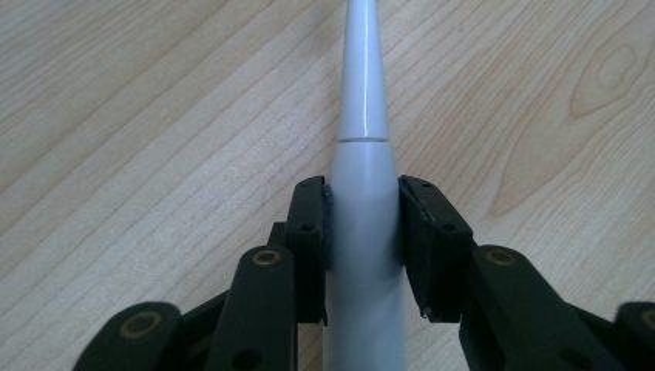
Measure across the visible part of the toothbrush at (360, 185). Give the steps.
True size ≈ 1.9 cm
Edges: (331, 185), (397, 185)
Size in pixels = 397 - 331 = 66 px
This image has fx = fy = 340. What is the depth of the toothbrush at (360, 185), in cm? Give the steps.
Depth = focal length * true size / size in pixels = 340 * 1.9 / 66 = 9.8 cm
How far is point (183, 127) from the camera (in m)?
0.121
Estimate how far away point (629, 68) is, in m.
0.146
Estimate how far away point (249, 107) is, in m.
0.125
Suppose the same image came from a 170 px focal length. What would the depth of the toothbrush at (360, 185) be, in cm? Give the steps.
Depth = focal length * true size / size in pixels = 170 * 1.9 / 66 = 4.9 cm
